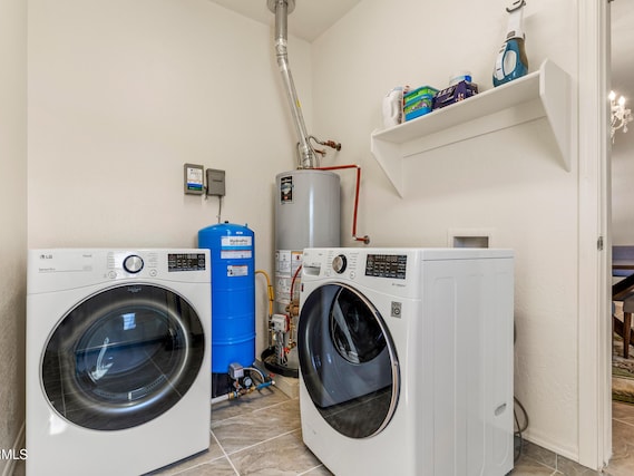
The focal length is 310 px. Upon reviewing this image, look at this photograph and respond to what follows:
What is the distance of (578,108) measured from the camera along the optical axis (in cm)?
121

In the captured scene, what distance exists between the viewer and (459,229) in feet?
5.18

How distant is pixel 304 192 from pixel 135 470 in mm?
1565

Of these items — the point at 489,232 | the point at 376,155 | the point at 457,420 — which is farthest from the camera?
the point at 376,155

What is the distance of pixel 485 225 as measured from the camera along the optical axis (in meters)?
1.48

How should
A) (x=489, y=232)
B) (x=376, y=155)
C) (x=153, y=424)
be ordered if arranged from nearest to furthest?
(x=153, y=424)
(x=489, y=232)
(x=376, y=155)

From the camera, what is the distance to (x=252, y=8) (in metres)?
2.17

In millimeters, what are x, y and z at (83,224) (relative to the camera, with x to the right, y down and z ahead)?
(-1283, -74, 1643)

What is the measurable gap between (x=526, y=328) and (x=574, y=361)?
0.60 feet

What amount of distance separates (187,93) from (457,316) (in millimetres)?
2026

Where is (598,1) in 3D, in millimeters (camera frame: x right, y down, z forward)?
(1023, -860, 1166)

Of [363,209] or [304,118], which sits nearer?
[363,209]

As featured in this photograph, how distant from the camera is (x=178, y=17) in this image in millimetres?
1971

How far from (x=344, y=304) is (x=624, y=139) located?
5609 mm

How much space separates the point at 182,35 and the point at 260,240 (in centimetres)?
144

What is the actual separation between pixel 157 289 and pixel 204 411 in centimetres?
56

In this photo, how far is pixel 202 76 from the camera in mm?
2056

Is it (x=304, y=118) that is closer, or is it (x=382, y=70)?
(x=382, y=70)

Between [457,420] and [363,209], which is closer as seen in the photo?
[457,420]

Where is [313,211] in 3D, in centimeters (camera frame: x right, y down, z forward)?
(-3, -17, 199)

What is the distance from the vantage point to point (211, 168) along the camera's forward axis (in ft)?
6.73

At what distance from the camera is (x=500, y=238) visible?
4.67ft

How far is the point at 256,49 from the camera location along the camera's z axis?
230 cm
